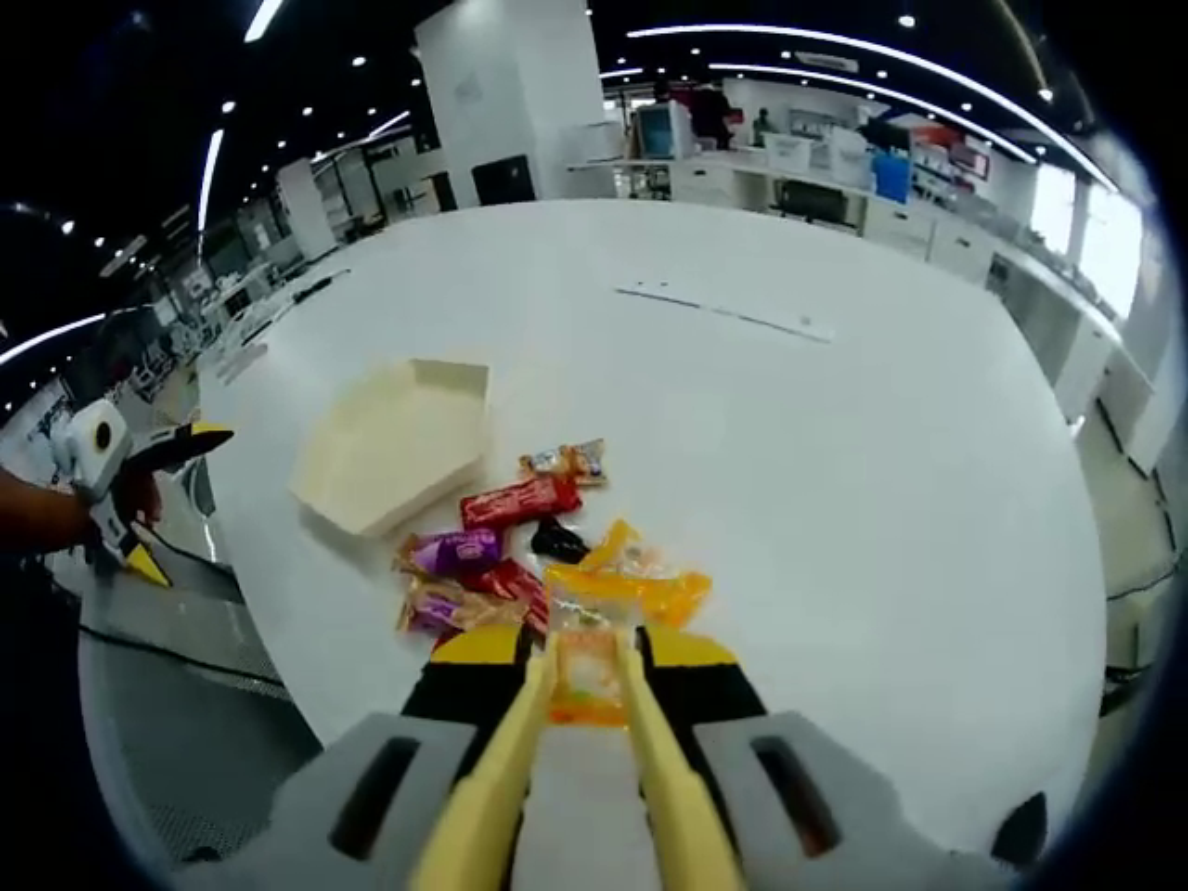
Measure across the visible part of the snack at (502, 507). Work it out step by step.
Real size: about 8.1 cm
Edge pixels: (463, 518), (574, 488)
Size in pixels = sqrt((574 - 463)^2 + (518 - 488)^2) = 115 px
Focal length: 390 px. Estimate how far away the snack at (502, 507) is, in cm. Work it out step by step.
Distance from the camera = focal length * real size / size in pixels = 390 * 8.1 / 115 = 27.5 cm
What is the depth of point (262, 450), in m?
0.392
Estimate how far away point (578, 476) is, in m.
0.286
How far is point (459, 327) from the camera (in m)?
0.501
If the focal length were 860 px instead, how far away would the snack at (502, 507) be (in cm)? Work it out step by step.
Distance from the camera = focal length * real size / size in pixels = 860 * 8.1 / 115 = 60.6 cm
